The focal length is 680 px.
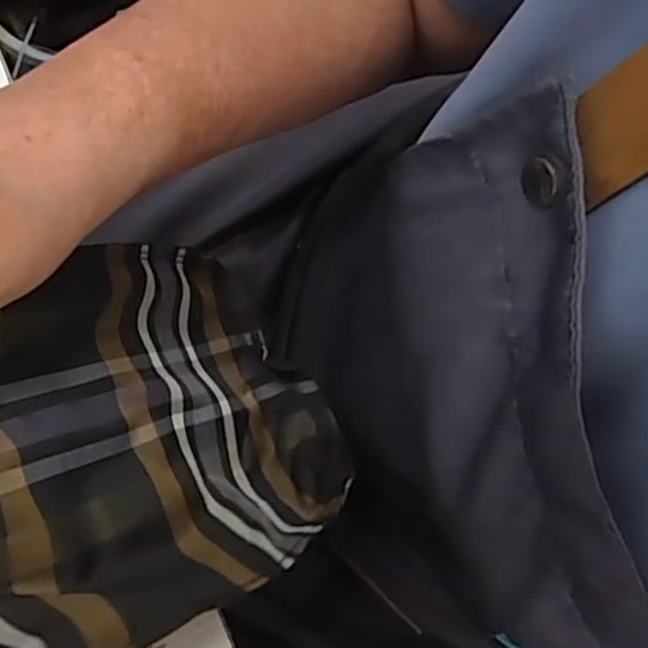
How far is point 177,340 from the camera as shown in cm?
28.9

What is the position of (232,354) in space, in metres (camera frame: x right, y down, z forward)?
(-0.047, 0.015, 0.322)

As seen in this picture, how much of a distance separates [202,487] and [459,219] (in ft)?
0.454

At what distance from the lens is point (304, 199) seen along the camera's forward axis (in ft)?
1.466

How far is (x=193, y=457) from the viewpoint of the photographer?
272 mm

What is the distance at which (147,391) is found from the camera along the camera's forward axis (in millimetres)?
259

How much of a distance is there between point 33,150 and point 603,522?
0.174 meters

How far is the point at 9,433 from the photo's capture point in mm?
199

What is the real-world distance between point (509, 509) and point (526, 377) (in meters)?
0.045

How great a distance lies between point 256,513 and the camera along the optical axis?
11.01 inches

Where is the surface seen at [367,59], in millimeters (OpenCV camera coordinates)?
(13, -106, 287)

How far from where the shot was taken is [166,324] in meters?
0.284

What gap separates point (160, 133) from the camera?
198 mm

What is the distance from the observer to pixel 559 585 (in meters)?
0.230

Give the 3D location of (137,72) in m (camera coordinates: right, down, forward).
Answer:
(-0.056, -0.074, 0.193)

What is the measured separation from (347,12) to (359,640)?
1.115 feet
